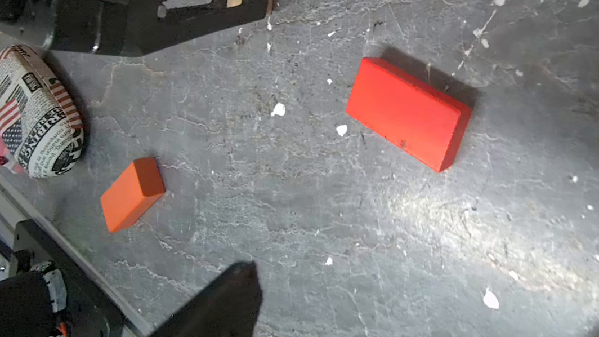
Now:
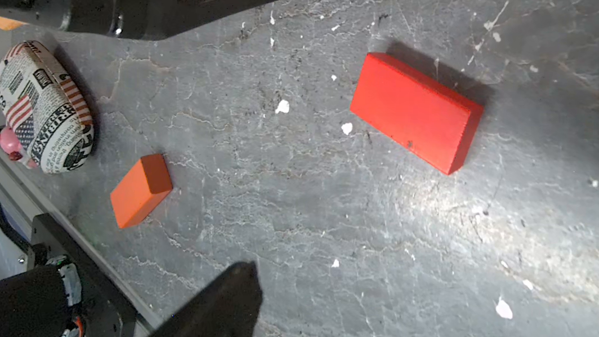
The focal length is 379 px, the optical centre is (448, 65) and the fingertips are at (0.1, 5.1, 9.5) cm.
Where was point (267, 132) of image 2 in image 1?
[262, 135]
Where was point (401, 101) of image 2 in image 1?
[395, 103]
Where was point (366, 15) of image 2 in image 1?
[361, 22]
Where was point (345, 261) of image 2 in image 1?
[338, 258]
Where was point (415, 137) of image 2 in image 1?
[407, 137]
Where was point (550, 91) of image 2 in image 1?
[534, 93]
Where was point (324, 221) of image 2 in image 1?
[318, 220]
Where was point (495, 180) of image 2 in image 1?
[483, 177]
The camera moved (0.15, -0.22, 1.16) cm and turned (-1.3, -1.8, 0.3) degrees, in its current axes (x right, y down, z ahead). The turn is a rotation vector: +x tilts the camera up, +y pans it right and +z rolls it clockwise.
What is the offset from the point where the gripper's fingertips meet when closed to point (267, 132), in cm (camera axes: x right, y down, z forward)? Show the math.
Match in image 1: (262, 135)
Lens distortion: small
Without the rotation = (262, 135) rotated by (1.3, 1.8, -0.3) degrees = (278, 126)
Shift in x = 278 − 267 = 11 px
Pixels from centre = 278 − 448 = -170 px
Depth = (focal length × move right − pixels from centre × move ahead) ÷ shift = (379 × 0.15 − (-170) × 1.16) ÷ 11 = (56.85 − (-197.2)) ÷ 11 = 254.05 ÷ 11 = 23.1 cm
Right of the camera ≈ -11.0 cm
Down from the camera ≈ 3.8 cm
From the fingertips = (right, down, depth) − fingertips = (-11.0, 3.8, 23.1) − (0.1, 5.1, 9.5) = (-11.1, -1.3, 13.6) cm
Is that point where the fingertips would close? no
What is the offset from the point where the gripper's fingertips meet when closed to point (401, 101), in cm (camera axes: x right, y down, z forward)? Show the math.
Match in image 1: (395, 103)
Lens distortion: small
Without the rotation = (395, 103) rotated by (1.3, 1.8, -0.3) degrees = (407, 94)
Shift in y = 94 − 101 = -7 px, too small to triangulate
Estimated depth ≈ 17.4 cm
Right of the camera = (x − centre x) × depth ÷ focal length = (401 − 448) × 17.4 ÷ 379 = -2.2 cm
Down from the camera = (y − centre y) × depth ÷ focal length = (101 − 65) × 17.4 ÷ 379 = 1.7 cm
From the fingertips = (right, down, depth) − fingertips = (-2.2, 1.7, 17.4) − (0.1, 5.1, 9.5) = (-2.3, -3.4, 7.9) cm
Is that point where the fingertips would close? no
